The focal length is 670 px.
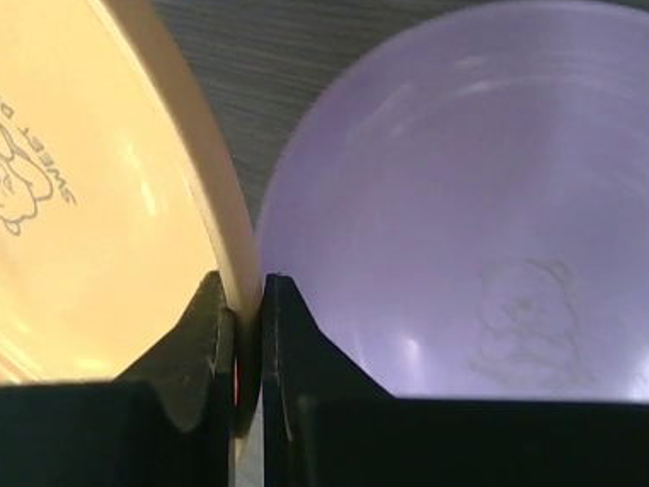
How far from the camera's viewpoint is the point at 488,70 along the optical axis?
0.209m

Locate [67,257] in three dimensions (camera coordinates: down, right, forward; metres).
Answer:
(0.004, -0.071, 0.179)

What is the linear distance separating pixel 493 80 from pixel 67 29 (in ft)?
0.429

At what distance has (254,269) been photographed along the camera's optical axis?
0.115 metres

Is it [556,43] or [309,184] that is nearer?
[556,43]

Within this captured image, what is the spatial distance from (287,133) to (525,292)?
11.9 cm

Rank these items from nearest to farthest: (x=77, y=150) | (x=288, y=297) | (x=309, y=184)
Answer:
(x=288, y=297)
(x=77, y=150)
(x=309, y=184)

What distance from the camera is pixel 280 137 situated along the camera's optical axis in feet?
0.933

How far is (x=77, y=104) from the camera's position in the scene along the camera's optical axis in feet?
0.479

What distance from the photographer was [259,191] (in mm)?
294

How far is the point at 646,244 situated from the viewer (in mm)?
197

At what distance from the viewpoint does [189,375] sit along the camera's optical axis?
0.087 metres

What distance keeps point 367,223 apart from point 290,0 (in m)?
0.102

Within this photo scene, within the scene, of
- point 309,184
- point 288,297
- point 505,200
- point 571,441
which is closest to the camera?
point 571,441

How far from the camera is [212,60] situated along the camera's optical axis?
302 millimetres

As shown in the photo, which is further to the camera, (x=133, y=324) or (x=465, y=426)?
(x=133, y=324)

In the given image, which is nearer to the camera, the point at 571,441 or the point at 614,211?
the point at 571,441

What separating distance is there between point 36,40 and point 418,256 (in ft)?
0.474

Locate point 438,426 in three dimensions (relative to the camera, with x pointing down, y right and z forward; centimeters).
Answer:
(0.9, 0.6, 3.5)

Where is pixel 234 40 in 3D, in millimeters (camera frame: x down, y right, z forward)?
(-92, -41, 293)

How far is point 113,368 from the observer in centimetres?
18.7

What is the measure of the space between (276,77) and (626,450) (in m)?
0.262
